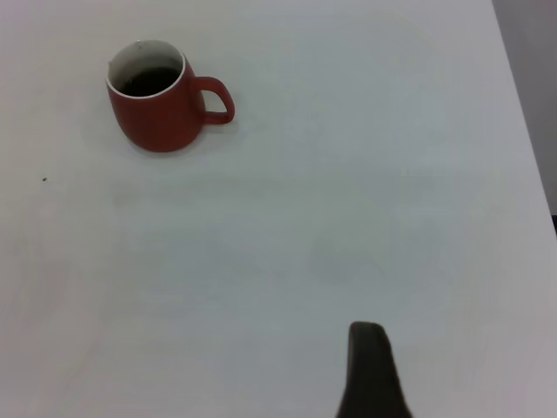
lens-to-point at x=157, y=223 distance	48.2cm
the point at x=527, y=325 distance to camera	43.7cm
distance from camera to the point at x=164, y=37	59.5cm
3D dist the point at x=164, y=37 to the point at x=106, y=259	27.1cm
